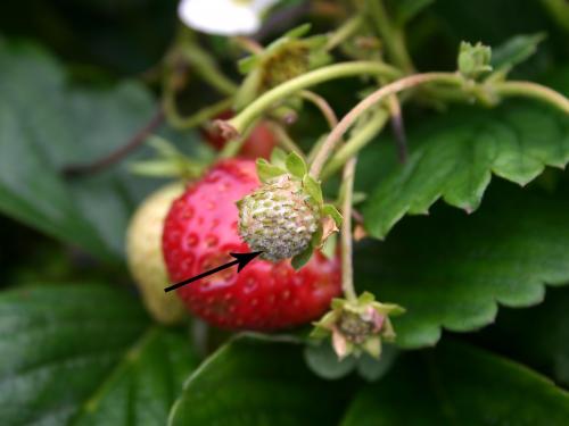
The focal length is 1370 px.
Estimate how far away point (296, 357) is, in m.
0.251
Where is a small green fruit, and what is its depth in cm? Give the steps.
Pixel: (279, 218)
Edges: (253, 250), (303, 186)
Apparent size = sqrt((303 - 253)^2 + (250 - 186)^2) = 81 px
True size ≈ 1.2 cm
Distance from the camera = focal length * true size / apparent size = 1370 * 1.2 / 81 = 20.3 cm
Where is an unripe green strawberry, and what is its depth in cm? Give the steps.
Pixel: (153, 255)
Edges: (150, 194), (157, 320)
Apparent size = sqrt((157 - 150)^2 + (320 - 194)^2) = 126 px
True size ≈ 2.4 cm
Distance from the camera = focal length * true size / apparent size = 1370 * 2.4 / 126 = 26.1 cm
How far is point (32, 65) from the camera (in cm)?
32.7
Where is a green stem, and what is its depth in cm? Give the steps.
Pixel: (305, 84)
Edges: (228, 123), (385, 64)
Apparent size = sqrt((385 - 228)^2 + (123 - 64)^2) = 168 px
True size ≈ 2.7 cm
Distance from the camera = focal length * true size / apparent size = 1370 * 2.7 / 168 = 22.0 cm
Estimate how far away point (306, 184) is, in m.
0.199
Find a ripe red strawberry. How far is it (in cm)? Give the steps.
Pixel: (258, 280)
Edges: (176, 200), (302, 323)
Apparent size = sqrt((302 - 176)^2 + (323 - 200)^2) = 176 px
True size ≈ 2.9 cm
Distance from the camera = focal length * true size / apparent size = 1370 * 2.9 / 176 = 22.6 cm
